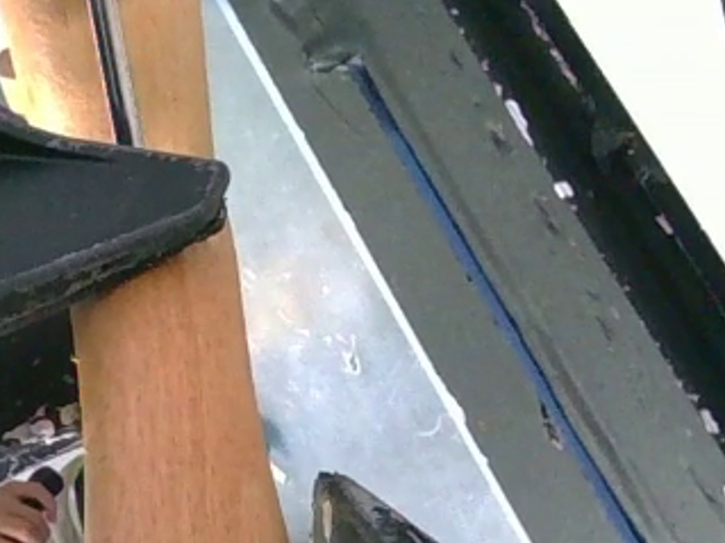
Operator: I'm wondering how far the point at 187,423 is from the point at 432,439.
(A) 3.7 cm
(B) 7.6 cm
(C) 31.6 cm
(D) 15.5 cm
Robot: C
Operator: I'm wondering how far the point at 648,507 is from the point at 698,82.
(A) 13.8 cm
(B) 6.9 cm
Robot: A
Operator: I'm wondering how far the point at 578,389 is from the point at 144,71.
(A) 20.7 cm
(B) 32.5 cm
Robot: A
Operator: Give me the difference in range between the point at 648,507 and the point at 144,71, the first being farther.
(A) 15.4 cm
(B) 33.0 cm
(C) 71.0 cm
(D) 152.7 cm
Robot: A
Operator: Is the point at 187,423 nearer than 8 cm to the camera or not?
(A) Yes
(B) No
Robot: B
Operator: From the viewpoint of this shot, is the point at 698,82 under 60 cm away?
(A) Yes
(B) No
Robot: A
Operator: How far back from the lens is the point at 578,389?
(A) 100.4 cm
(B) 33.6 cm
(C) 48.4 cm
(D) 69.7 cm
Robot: B
